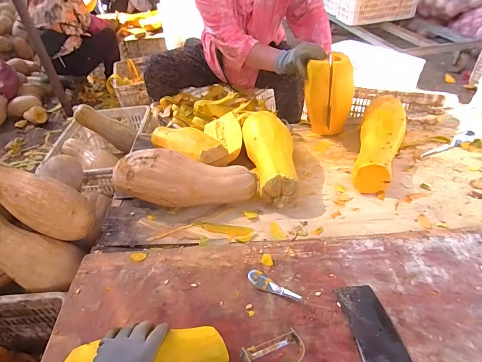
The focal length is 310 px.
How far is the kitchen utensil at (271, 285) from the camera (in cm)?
62.8
